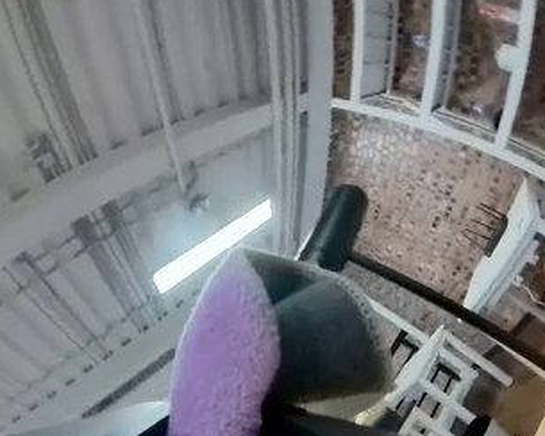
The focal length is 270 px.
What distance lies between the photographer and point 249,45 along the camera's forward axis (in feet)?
7.518

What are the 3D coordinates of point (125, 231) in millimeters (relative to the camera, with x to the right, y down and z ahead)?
(-1185, 79, 1981)

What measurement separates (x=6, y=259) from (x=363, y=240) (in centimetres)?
310.2

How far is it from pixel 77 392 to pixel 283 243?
9.508 feet

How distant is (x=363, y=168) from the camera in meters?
2.579

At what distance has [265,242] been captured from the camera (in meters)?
3.589

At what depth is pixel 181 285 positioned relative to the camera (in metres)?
2.769

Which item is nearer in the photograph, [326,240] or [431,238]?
[326,240]

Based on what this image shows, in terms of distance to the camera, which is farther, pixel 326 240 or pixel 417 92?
pixel 417 92

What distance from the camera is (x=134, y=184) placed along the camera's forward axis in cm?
155.4

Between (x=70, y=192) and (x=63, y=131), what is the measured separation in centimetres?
44.8

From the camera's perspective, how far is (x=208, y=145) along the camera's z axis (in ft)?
6.265

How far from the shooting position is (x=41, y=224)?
116.2 centimetres

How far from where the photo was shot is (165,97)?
6.098ft

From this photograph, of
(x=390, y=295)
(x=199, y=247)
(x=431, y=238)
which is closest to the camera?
(x=199, y=247)

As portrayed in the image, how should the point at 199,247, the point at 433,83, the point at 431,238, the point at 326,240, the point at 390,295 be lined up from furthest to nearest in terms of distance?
the point at 390,295 > the point at 431,238 > the point at 199,247 > the point at 433,83 > the point at 326,240

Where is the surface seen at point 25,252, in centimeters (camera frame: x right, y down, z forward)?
(-166.6, 17.3, 134.9)

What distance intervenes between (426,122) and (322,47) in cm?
128.0

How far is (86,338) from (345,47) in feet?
11.345

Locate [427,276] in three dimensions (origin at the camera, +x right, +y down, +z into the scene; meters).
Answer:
(1.553, 0.517, 2.535)

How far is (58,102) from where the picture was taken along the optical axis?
1271 millimetres

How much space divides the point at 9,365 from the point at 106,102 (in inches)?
90.92

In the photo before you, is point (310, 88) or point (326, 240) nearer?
point (326, 240)
